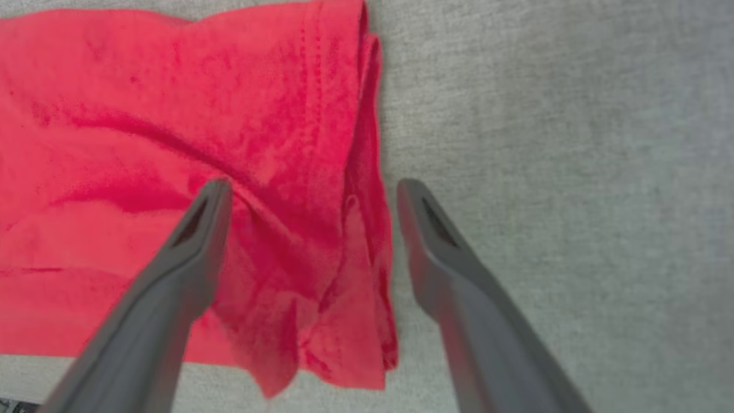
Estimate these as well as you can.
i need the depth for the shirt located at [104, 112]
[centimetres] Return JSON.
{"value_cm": 13.9}
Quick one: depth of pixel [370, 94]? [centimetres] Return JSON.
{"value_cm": 13.0}
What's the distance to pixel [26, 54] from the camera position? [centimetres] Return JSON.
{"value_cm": 13.5}
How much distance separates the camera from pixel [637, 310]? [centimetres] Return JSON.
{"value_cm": 14.1}
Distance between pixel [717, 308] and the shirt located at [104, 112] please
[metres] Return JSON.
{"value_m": 0.209}
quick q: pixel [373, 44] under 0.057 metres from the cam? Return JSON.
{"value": false}
